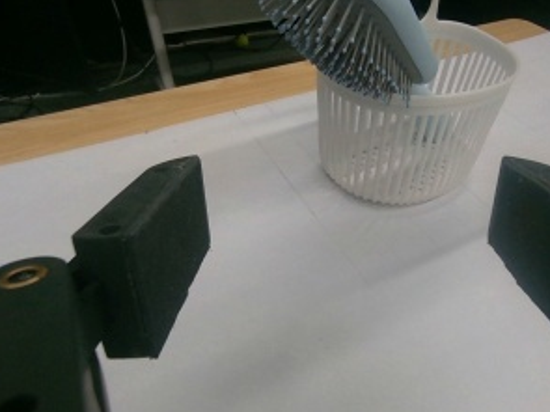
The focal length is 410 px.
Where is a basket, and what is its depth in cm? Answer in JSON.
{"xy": [399, 148], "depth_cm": 25.6}
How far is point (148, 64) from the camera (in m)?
1.658
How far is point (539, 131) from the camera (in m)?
0.390
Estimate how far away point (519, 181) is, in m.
0.098
